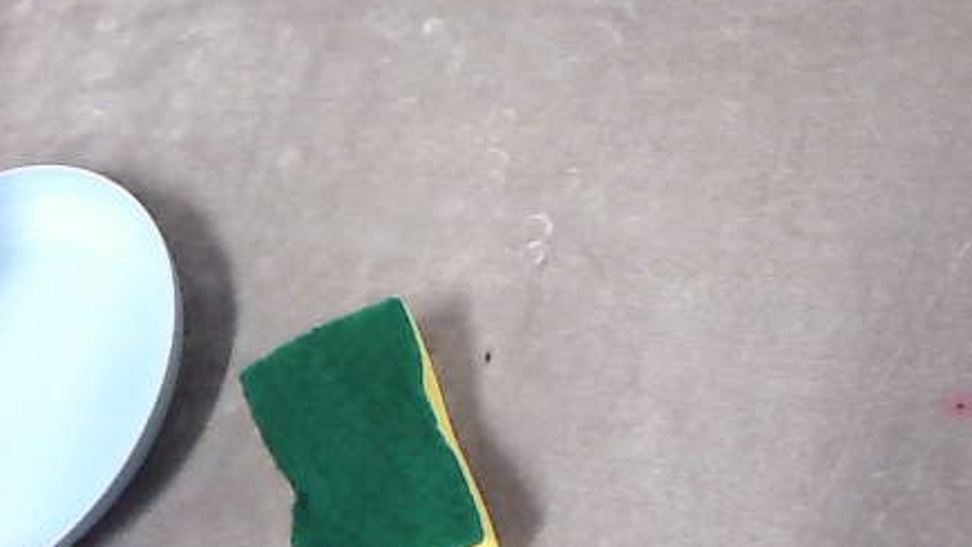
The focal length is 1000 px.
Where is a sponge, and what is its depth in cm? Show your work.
Location: (392, 530)
Edge pixels: (294, 494), (451, 435)
Apparent size = sqrt((451 - 294)**2 + (494 - 435)**2) = 168 px
Actual size ~ 5.8 cm
Distance from the camera = focal length * actual size / apparent size = 1000 * 5.8 / 168 = 34.5 cm
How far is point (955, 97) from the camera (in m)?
0.353
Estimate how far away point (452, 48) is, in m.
0.439
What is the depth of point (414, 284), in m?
0.399
